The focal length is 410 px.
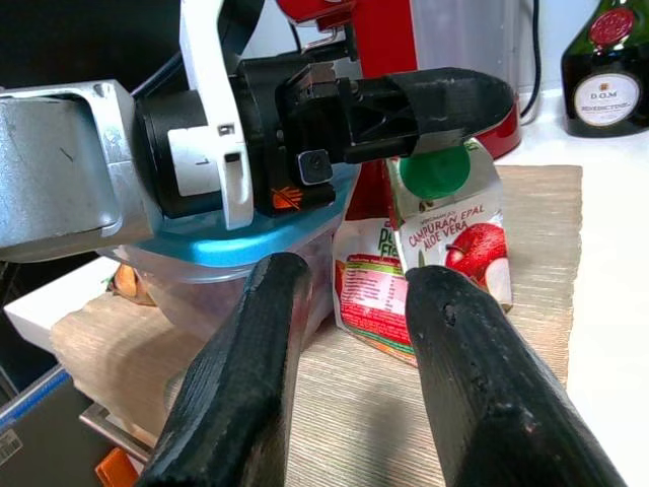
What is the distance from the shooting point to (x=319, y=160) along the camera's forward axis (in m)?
0.14

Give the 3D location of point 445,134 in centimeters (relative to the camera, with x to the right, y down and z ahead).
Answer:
(4.6, -3.9, 15.4)

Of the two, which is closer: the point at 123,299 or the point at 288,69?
the point at 288,69

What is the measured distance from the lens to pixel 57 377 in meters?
0.41

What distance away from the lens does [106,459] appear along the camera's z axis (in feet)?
1.46

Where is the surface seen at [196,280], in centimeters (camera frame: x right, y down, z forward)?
(-5.3, 1.7, 16.9)

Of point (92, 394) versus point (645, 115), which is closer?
point (92, 394)

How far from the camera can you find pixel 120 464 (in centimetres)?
44.7

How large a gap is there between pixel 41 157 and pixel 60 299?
11.95 inches

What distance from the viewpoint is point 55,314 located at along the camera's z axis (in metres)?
0.34

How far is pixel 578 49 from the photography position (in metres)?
0.45

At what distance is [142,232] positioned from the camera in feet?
0.46

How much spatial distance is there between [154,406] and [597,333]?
0.23 meters

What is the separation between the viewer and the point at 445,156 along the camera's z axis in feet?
0.58

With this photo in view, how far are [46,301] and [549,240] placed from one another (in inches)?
16.52

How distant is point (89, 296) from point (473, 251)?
327 mm

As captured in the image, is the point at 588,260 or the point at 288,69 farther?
the point at 588,260

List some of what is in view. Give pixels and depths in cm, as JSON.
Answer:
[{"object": "apple juice carton", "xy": [451, 228], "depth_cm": 19.6}]
